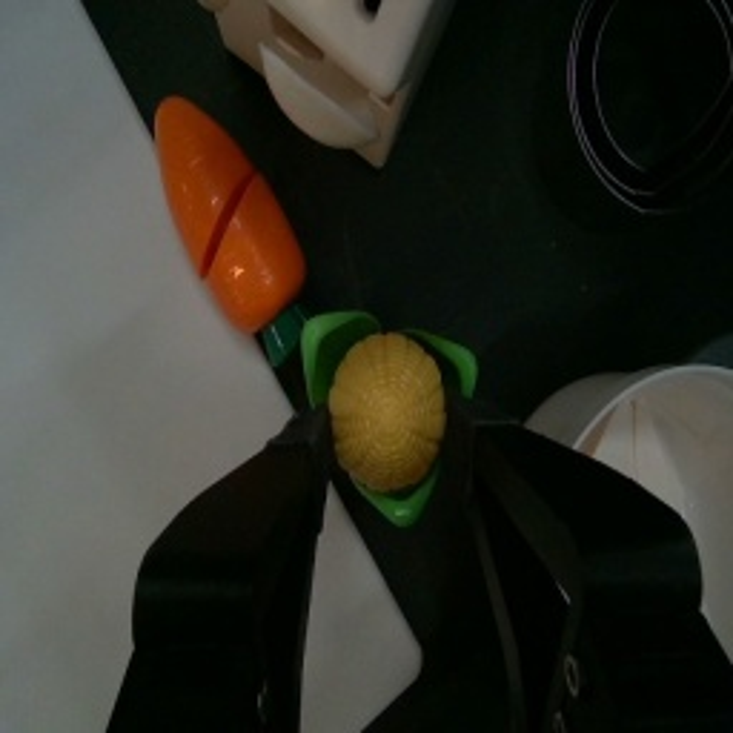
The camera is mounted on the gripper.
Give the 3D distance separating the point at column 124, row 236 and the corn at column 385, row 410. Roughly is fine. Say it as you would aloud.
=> twelve centimetres
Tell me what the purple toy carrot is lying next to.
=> The toy carrot is orange, not purple, and it lies by the edge of the white surface.
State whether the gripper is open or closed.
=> Closed around the toy corn.
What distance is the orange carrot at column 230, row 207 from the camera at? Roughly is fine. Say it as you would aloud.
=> sixteen centimetres
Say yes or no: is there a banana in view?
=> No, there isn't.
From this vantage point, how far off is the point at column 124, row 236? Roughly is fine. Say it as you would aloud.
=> eighteen centimetres
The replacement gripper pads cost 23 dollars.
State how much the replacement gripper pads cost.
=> The replacement gripper pads cost 23 dollars.
